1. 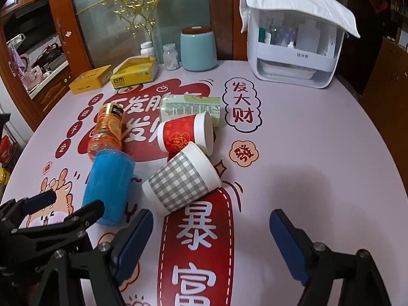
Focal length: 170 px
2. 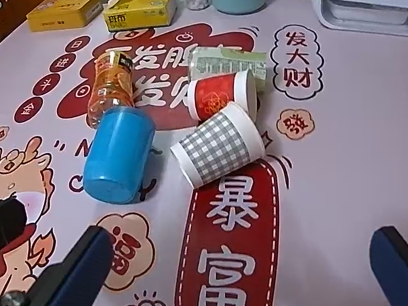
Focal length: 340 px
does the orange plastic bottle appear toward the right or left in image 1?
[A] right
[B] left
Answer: [B] left
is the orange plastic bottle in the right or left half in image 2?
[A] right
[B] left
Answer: [B] left
